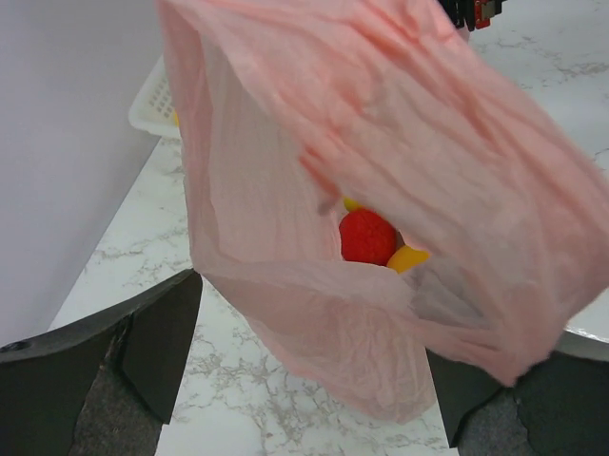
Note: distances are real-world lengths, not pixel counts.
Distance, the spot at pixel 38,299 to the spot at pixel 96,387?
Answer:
625 millimetres
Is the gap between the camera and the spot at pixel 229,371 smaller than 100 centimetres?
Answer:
Yes
